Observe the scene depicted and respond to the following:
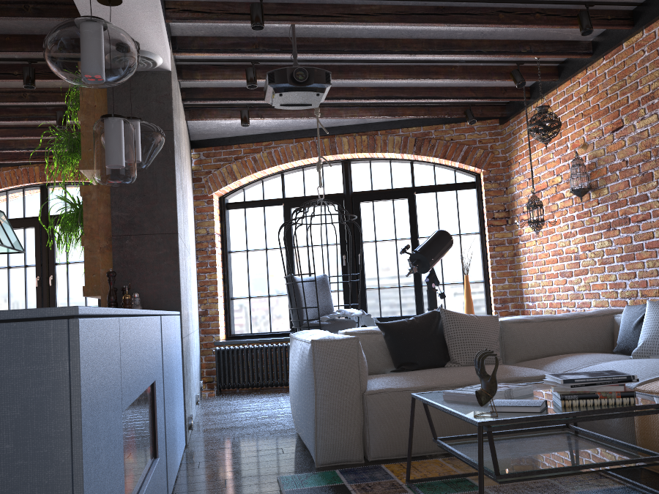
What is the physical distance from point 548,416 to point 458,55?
3.34 meters

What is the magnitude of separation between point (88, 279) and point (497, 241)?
13.4ft

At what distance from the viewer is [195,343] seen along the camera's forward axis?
5.95 metres

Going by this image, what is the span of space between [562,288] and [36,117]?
487 cm

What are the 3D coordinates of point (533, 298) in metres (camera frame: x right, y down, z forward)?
(1.96, 0.49, 6.21)

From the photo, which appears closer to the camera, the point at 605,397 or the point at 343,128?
the point at 605,397

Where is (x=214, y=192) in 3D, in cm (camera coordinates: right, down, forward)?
(-126, -59, 709)

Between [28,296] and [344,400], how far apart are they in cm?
4203

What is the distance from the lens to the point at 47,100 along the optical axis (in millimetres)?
5294

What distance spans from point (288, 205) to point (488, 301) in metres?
2.40

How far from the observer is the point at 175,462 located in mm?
3224

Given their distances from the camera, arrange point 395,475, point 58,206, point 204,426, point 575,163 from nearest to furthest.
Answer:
1. point 395,475
2. point 204,426
3. point 575,163
4. point 58,206

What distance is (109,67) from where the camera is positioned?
253 centimetres

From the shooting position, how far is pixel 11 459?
118 cm

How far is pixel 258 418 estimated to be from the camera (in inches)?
195

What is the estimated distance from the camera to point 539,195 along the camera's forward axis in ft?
19.7

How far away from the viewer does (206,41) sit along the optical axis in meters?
4.50

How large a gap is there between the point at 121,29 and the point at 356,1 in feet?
6.52

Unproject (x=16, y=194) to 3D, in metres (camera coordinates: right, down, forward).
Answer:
(-3.71, -0.62, 7.75)

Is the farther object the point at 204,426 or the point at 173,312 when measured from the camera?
the point at 204,426

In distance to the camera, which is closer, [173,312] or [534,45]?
[173,312]

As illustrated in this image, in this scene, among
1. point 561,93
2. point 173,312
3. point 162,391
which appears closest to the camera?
point 162,391

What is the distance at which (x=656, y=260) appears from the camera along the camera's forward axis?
443 cm
